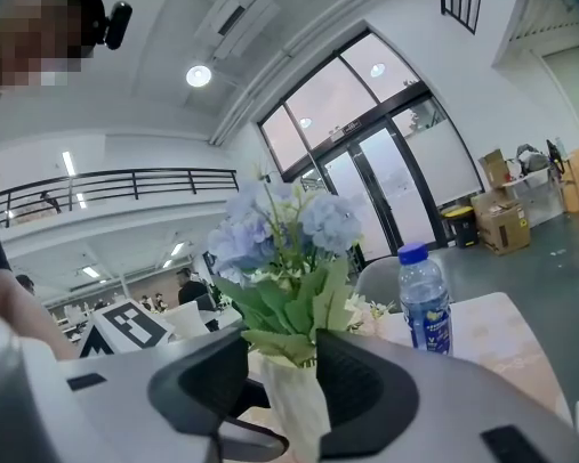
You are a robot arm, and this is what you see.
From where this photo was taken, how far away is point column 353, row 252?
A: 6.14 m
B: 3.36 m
B
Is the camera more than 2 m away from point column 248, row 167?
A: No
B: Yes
B
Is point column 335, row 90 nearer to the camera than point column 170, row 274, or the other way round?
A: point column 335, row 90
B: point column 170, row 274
A
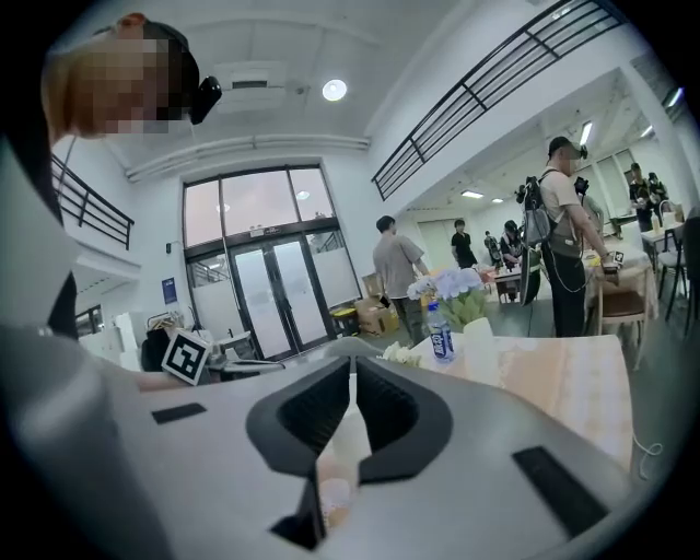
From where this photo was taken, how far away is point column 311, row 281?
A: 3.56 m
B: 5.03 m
A
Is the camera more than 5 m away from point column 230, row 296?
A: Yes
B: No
B
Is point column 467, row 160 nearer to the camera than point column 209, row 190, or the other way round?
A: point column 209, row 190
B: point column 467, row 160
B
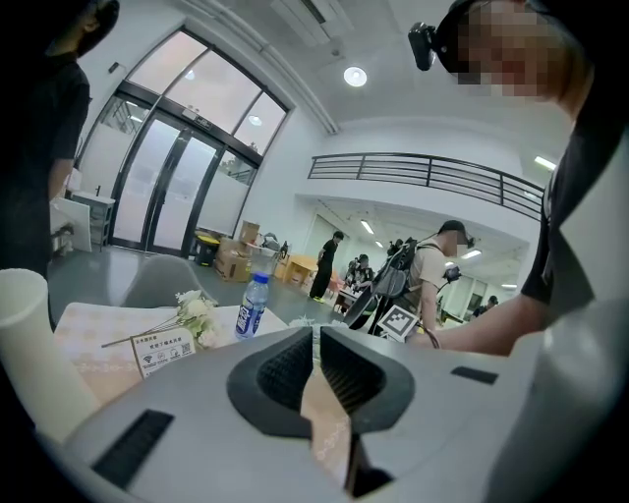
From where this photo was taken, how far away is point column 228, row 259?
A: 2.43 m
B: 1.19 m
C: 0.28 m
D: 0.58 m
A
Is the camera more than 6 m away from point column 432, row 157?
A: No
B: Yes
A
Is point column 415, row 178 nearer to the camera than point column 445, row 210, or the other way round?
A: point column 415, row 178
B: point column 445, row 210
B
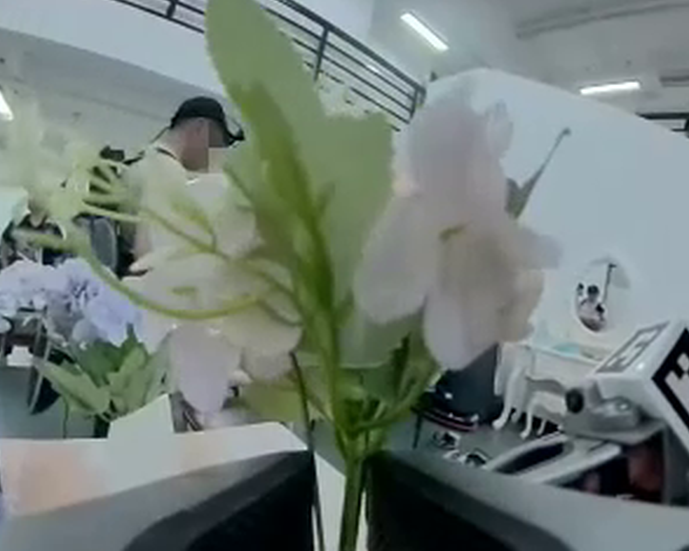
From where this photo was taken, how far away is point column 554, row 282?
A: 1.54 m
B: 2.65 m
B
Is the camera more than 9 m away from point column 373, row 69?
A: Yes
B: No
B
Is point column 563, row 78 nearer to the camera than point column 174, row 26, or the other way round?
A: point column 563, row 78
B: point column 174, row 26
B
